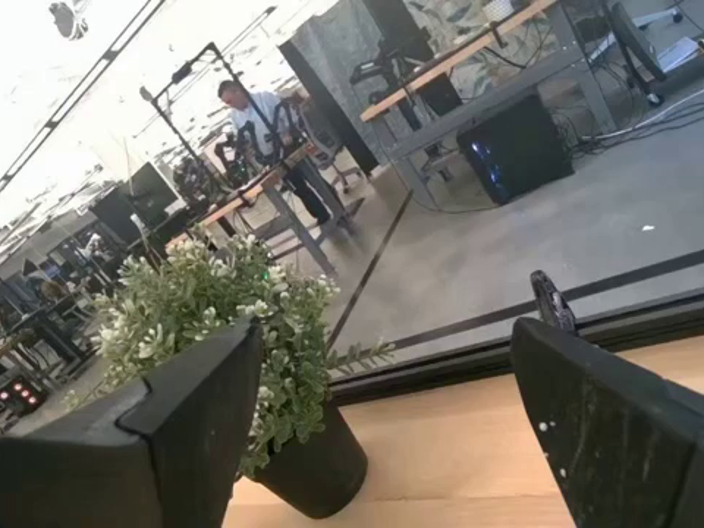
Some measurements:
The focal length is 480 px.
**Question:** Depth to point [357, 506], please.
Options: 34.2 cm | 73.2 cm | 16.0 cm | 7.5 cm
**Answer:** 34.2 cm

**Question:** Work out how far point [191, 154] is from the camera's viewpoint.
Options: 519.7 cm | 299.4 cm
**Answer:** 299.4 cm

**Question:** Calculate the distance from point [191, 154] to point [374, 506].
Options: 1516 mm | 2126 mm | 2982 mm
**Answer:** 2982 mm

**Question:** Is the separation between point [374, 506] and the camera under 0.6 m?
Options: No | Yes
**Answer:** Yes

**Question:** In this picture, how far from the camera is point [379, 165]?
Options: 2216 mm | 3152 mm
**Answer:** 3152 mm

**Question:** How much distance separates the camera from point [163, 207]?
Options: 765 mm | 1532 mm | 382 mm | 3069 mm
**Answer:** 3069 mm

